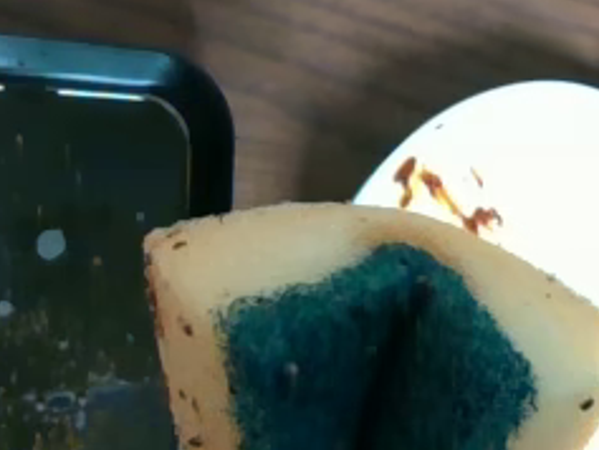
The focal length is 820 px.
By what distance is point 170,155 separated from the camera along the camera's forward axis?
0.956 feet

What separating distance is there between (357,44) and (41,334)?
0.509 feet

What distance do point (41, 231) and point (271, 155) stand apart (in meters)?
0.084

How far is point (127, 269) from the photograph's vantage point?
28.7 centimetres

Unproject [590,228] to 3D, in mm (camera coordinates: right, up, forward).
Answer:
(114, -2, 316)

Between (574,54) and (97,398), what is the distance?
23.2cm

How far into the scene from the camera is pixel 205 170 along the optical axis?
0.287 metres

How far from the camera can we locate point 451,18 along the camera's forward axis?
0.324 metres

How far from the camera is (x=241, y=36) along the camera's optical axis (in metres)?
0.302

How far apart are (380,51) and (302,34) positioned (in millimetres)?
31

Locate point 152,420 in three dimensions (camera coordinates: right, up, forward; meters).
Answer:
(-0.051, -0.069, 0.288)

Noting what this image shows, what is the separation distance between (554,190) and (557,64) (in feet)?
0.197

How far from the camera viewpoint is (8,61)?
26.8 cm

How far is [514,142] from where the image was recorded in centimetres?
29.5

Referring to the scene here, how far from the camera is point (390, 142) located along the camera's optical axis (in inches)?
12.43

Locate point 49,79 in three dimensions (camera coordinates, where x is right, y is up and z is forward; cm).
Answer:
(-8.2, 4.8, 27.8)

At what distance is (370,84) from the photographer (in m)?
0.315
